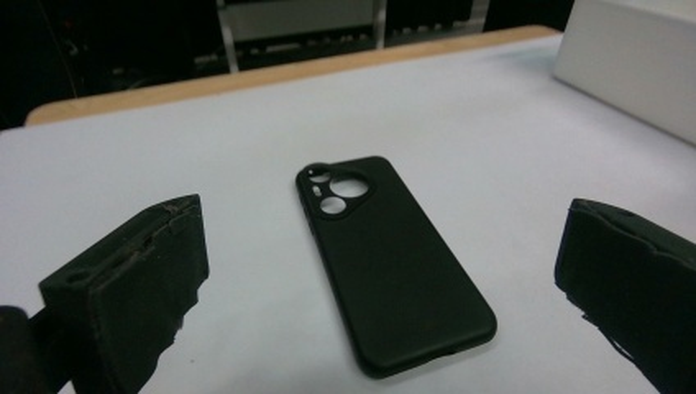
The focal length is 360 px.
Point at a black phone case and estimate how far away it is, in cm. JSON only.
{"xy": [416, 314], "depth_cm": 18.8}
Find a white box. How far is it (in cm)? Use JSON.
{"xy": [627, 54], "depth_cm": 35.1}
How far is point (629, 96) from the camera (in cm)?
36.1
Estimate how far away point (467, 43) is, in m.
0.564
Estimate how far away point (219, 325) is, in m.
0.192
